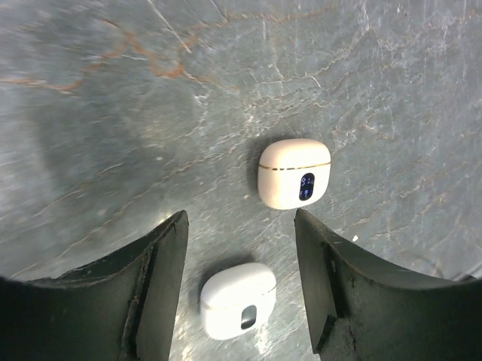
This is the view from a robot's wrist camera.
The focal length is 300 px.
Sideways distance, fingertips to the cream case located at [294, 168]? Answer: Right: 3.1 cm.
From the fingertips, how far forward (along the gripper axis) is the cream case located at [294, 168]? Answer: 3.9 cm.
